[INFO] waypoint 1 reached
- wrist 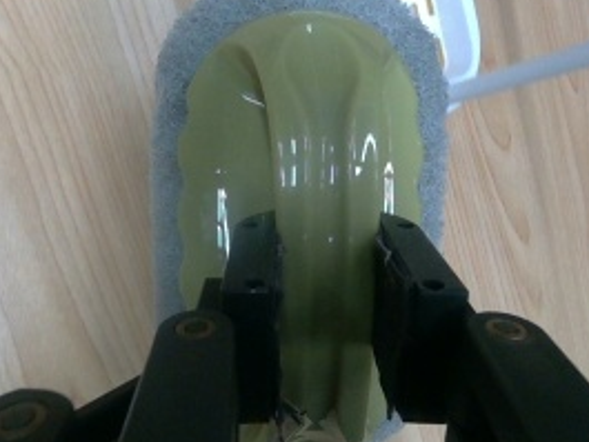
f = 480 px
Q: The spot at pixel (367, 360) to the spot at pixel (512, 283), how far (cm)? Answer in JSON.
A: {"estimate_cm": 18.8}
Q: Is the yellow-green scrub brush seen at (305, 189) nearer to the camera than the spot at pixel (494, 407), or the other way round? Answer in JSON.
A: {"estimate": "spot at pixel (494, 407)"}
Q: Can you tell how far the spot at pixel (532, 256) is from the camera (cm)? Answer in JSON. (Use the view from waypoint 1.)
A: {"estimate_cm": 26.1}
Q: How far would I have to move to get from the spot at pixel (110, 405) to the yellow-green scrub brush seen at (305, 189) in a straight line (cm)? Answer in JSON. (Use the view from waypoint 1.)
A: {"estimate_cm": 5.0}
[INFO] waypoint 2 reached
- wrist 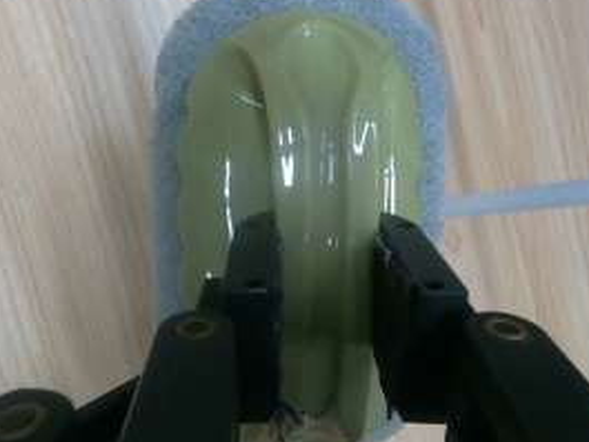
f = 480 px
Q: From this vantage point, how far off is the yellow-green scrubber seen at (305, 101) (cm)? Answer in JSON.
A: {"estimate_cm": 9.3}
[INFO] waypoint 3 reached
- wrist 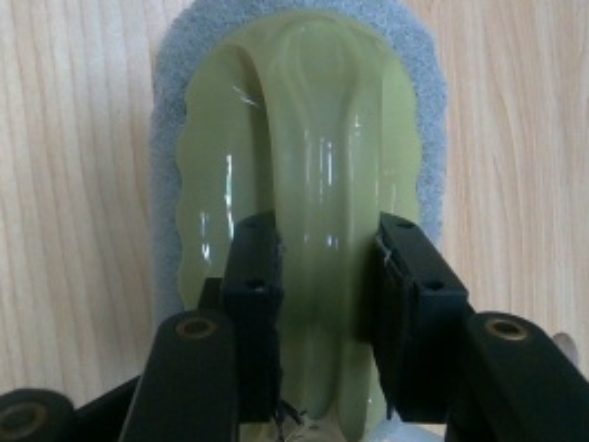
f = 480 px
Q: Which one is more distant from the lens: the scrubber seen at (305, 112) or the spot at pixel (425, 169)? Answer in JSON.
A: {"estimate": "spot at pixel (425, 169)"}
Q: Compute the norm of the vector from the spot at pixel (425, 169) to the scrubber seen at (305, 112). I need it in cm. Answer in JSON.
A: {"estimate_cm": 5.7}
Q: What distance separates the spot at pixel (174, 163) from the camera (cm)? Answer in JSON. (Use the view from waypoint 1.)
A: {"estimate_cm": 10.9}
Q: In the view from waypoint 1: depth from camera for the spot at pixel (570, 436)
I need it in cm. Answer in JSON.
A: {"estimate_cm": 5.2}
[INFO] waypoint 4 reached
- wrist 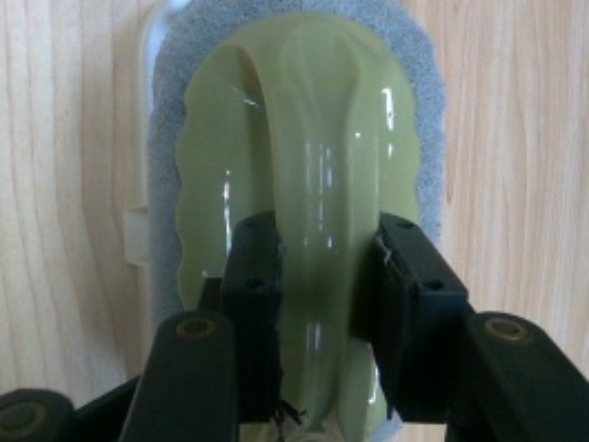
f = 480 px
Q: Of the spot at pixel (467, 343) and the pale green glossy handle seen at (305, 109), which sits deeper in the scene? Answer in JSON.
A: {"estimate": "pale green glossy handle seen at (305, 109)"}
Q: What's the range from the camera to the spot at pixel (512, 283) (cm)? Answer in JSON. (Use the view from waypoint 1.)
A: {"estimate_cm": 25.5}
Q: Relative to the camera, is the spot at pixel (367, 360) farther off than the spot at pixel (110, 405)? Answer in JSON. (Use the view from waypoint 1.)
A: {"estimate": true}
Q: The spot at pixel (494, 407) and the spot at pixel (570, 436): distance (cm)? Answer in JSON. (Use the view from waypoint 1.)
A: {"estimate_cm": 1.0}
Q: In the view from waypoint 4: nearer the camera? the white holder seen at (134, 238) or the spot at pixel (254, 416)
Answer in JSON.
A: {"estimate": "spot at pixel (254, 416)"}
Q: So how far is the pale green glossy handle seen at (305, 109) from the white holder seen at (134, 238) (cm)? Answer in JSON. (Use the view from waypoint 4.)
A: {"estimate_cm": 8.7}
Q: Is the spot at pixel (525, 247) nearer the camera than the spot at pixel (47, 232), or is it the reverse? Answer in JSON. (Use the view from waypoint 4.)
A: {"estimate": "spot at pixel (47, 232)"}
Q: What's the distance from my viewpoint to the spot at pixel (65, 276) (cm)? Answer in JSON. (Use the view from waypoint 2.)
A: {"estimate_cm": 16.4}
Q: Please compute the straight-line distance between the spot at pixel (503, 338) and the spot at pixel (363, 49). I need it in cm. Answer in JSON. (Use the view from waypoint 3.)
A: {"estimate_cm": 6.1}
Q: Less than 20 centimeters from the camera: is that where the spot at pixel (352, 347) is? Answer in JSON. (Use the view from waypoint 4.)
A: {"estimate": true}
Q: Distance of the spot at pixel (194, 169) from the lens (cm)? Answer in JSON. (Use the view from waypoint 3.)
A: {"estimate_cm": 9.8}
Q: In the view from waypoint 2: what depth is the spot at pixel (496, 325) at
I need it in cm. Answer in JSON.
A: {"estimate_cm": 7.3}
